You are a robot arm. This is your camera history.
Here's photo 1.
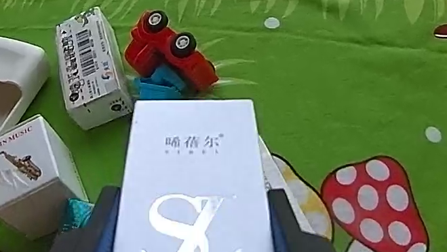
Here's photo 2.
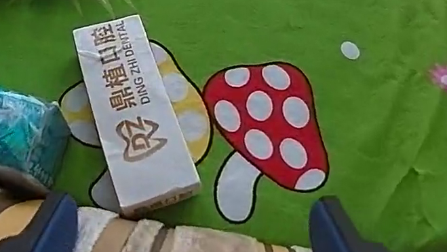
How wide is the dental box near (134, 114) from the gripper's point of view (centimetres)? About 3.0 centimeters across.
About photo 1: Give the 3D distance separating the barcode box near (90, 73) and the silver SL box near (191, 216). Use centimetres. It's about 14.5 centimeters.
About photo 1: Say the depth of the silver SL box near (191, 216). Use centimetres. Looks like 10.7 centimeters.
